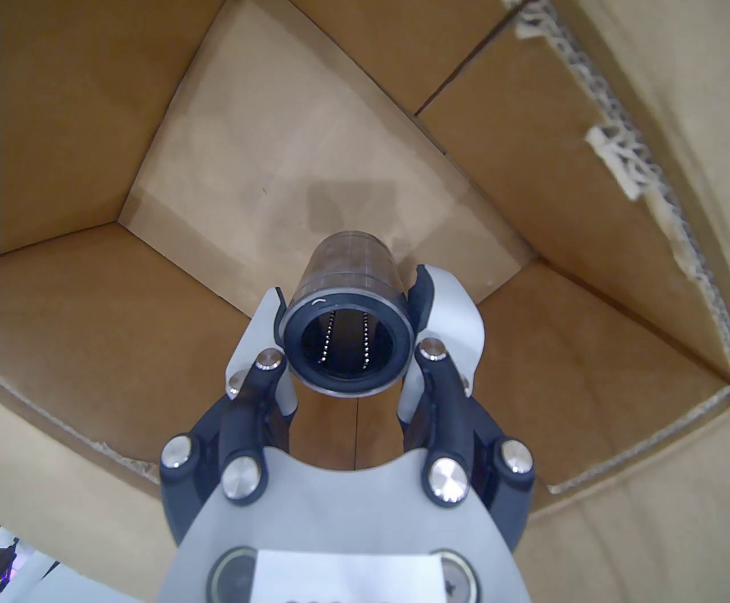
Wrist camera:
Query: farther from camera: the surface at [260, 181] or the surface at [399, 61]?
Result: The surface at [260, 181]
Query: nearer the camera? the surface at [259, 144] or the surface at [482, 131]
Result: The surface at [482, 131]
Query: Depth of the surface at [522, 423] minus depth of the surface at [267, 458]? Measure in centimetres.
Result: Approximately 8.1 centimeters
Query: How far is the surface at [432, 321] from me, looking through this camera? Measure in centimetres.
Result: Approximately 8.3 centimeters
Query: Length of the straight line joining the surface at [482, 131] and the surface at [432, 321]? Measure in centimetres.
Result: Approximately 8.9 centimeters
